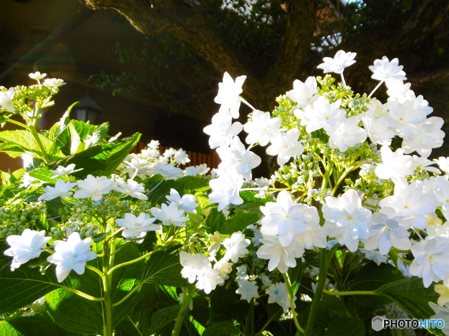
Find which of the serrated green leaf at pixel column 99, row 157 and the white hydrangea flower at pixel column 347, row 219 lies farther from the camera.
The serrated green leaf

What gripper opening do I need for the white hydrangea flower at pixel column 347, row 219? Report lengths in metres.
0.046 m

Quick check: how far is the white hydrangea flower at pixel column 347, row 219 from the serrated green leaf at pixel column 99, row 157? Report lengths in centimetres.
33.4 cm

